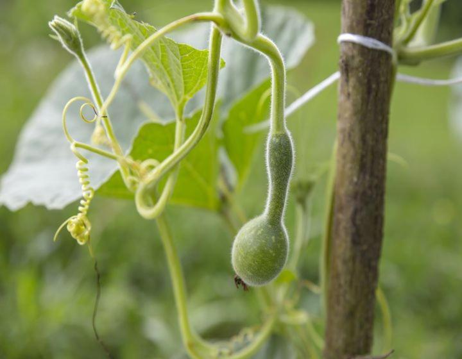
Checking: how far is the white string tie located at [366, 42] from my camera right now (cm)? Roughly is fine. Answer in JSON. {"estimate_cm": 51}
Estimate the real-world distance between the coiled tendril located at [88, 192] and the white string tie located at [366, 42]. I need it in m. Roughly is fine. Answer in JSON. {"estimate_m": 0.18}
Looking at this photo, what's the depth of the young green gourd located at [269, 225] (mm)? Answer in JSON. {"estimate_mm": 467}
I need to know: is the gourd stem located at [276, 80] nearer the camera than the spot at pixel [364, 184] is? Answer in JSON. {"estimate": true}
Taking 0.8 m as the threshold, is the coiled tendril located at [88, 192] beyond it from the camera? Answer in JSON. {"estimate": false}
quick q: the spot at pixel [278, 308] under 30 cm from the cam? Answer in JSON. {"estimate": false}
